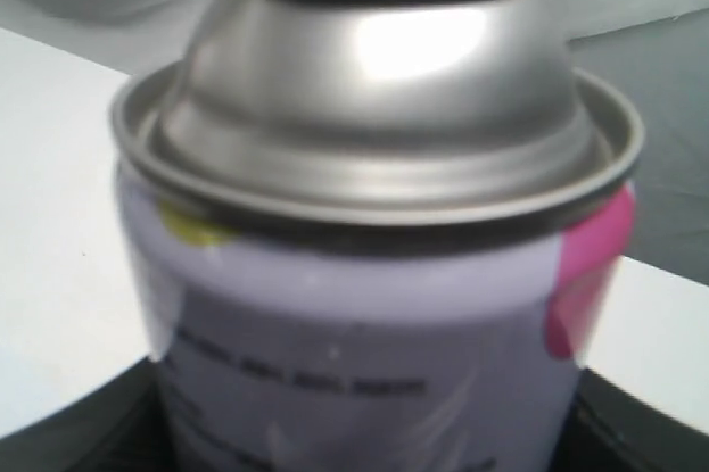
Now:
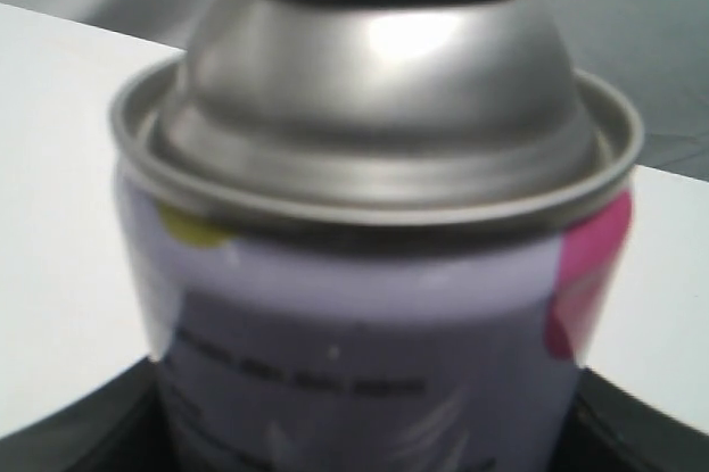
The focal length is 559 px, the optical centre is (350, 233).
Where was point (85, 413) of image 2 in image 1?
on the gripper
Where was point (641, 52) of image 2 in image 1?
out of view
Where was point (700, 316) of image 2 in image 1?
out of view
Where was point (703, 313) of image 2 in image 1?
out of view
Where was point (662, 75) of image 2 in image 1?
out of view
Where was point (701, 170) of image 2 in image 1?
out of view
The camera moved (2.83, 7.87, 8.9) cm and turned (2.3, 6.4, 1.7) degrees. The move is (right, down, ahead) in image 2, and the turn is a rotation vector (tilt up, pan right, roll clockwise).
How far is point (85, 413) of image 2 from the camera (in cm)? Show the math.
Match in image 1: it moves with the camera, so can't triangulate
Depth by eye ≈ 8.2 cm
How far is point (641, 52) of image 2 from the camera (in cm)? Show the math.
Match in image 1: out of view, so can't triangulate
Depth by eye ≈ 51.9 cm
